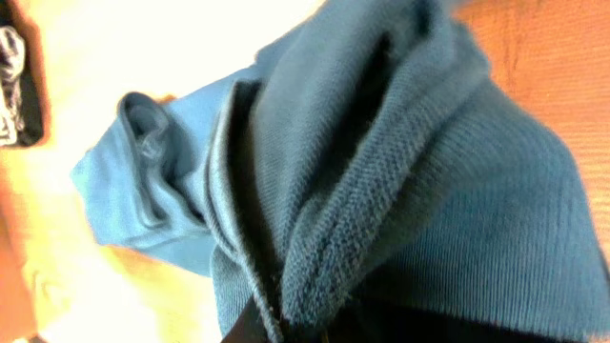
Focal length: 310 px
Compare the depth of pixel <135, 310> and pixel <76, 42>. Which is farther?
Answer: Pixel <135, 310>.
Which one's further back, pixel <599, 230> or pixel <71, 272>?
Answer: Pixel <71, 272>.
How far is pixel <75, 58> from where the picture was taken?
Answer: 39.9cm.
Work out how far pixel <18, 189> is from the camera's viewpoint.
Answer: 66.1cm.
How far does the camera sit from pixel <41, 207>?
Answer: 60.3cm.
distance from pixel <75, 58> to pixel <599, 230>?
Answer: 53.3cm.
